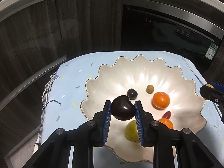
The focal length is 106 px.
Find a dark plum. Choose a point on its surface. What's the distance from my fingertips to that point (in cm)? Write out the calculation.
Where the fingertips would meet: pixel (122, 104), depth ≈ 13.1 cm
Dark plum: pixel (123, 108), depth ≈ 10.6 cm
Ahead = object depth - fingertip depth = 10.6 - 13.1 = -2.5 cm
Right of the fingertips ≈ 0.1 cm
Down from the fingertips ≈ -0.2 cm
Straight-line distance = √(ahead² + right² + down²) = √((-2.5)² + 0.1² + (-0.2)²) = 2.5 cm
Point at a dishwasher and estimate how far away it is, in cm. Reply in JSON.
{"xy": [167, 32], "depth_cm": 48.0}
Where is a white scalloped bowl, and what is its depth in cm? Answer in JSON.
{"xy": [141, 70], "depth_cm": 31.0}
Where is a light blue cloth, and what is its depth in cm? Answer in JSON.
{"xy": [69, 90], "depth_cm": 28.0}
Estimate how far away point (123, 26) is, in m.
0.641
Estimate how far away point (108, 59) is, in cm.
39.9
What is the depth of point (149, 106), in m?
0.259
